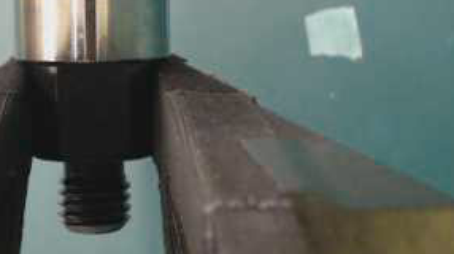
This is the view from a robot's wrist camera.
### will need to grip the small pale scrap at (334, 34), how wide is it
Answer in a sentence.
A gripper closing on the small pale scrap at (334, 34) needs an opening of about 12 mm.

